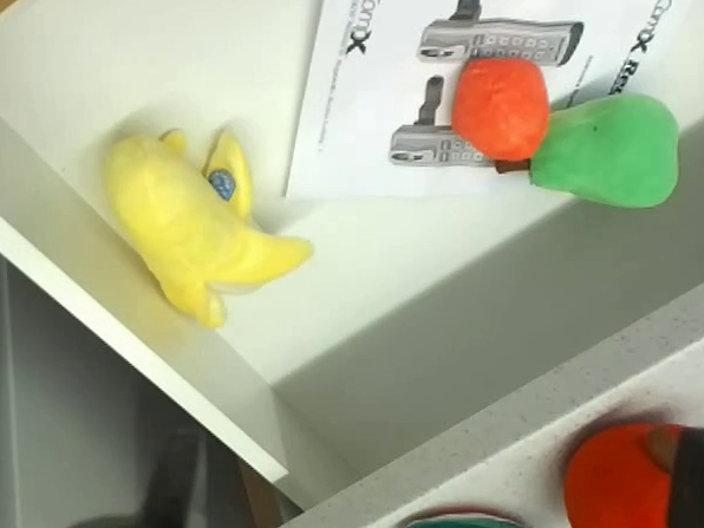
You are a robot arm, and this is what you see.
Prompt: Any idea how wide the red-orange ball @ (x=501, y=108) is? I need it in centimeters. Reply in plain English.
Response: It's about 5.3 centimeters across.

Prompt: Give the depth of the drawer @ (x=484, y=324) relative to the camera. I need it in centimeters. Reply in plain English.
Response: The drawer @ (x=484, y=324) sits about 60.4 centimeters away.

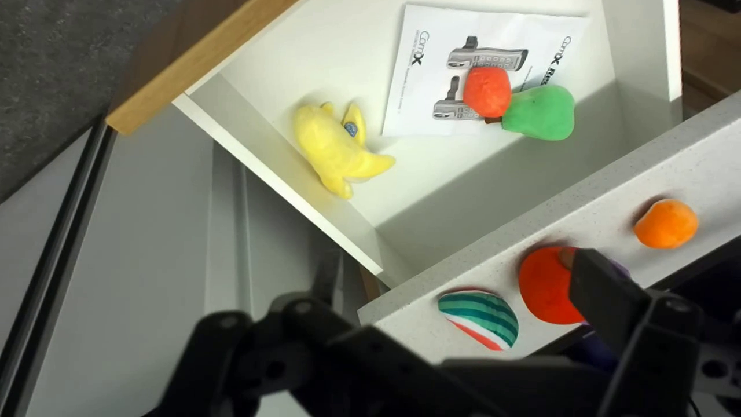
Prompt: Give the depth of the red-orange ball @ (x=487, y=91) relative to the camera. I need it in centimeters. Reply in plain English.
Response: The red-orange ball @ (x=487, y=91) sits about 47.4 centimeters away.

